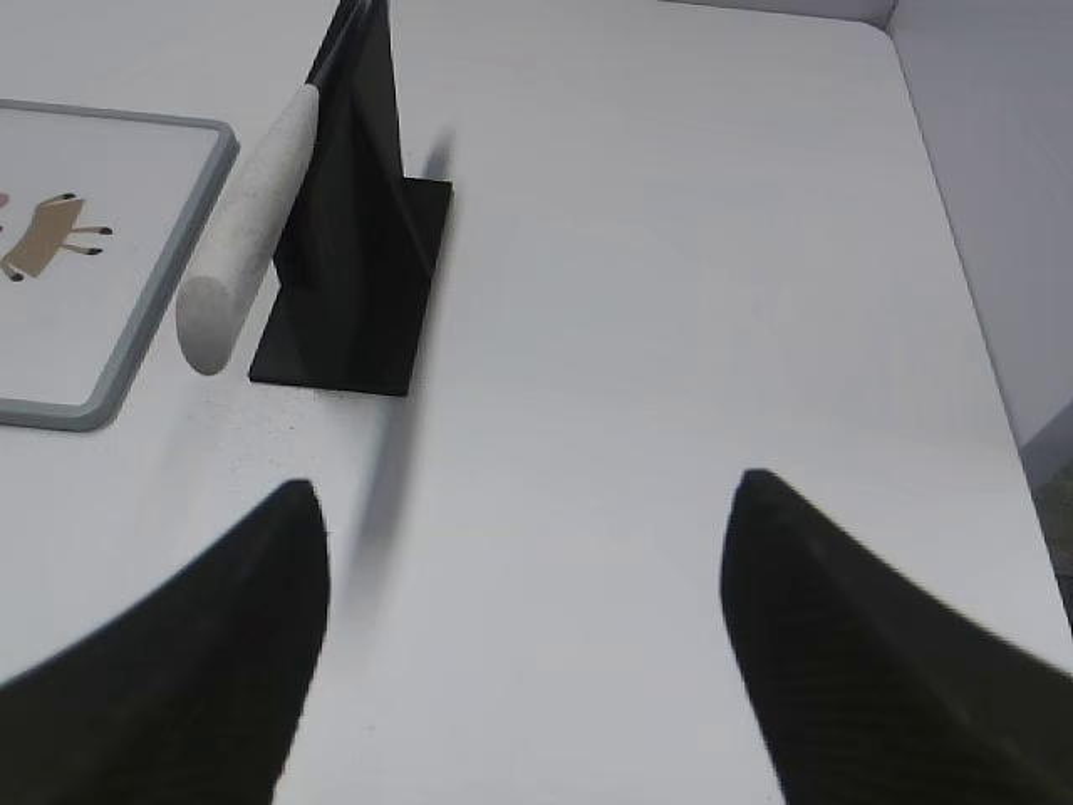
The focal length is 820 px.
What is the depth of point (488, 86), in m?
0.544
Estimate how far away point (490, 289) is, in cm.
44.1
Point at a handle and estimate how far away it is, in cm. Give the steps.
Pixel: (237, 247)
Edge pixels: (217, 212), (279, 238)
Apparent size = √((279 - 217)² + (238 - 212)²) = 67 px
Actual size ≈ 2.1 cm
Distance from the camera = focal length × actual size / apparent size = 820 × 2.1 / 67 = 25.7 cm
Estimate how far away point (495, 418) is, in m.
0.392
